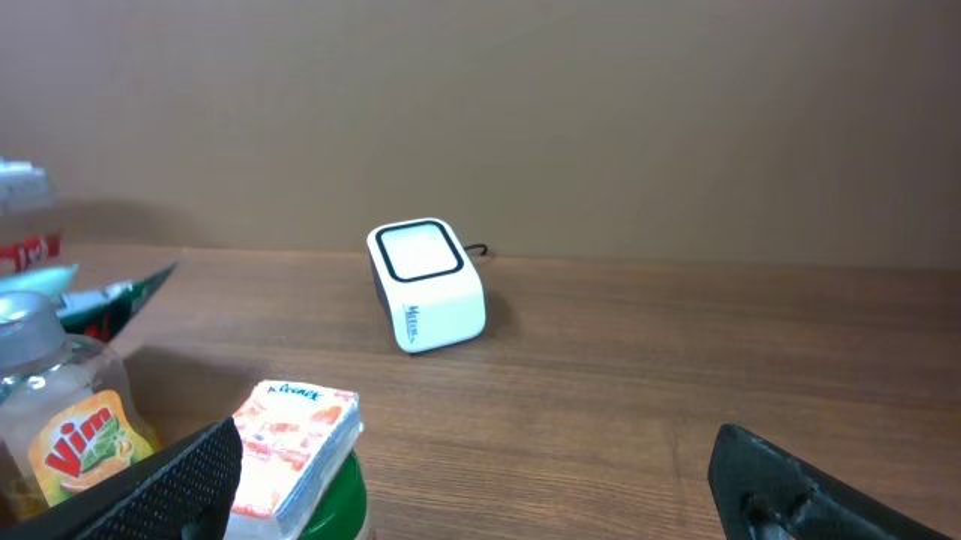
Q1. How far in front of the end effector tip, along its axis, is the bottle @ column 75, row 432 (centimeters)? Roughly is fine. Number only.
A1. 11

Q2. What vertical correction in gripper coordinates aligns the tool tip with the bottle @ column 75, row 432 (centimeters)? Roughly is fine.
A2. 10 down

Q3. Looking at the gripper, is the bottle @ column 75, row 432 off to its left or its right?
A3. left

